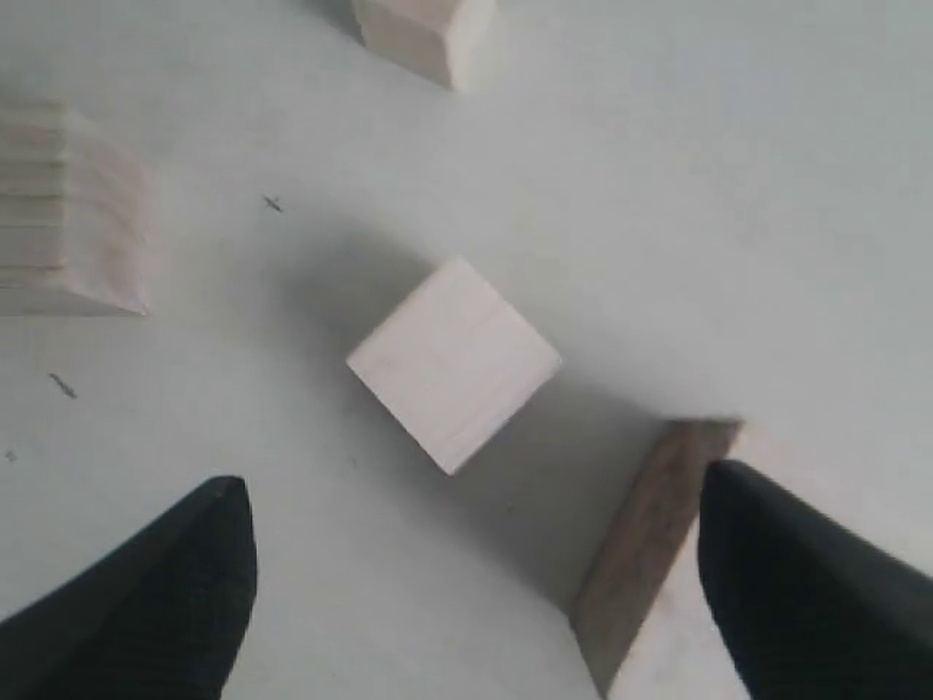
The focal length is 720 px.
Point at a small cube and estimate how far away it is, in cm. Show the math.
Position in the image: (455, 360)
Opposite edges: (398, 418), (510, 306)
Size in the image = √((510 - 398)² + (418 - 306)²) = 158 px
Real size ≈ 5.0 cm
Distance = focal length · real size / size in the image = 720 · 5.0 / 158 = 22.8 cm
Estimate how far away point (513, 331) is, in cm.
22.5
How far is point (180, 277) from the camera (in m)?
0.280
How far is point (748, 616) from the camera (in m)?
0.103
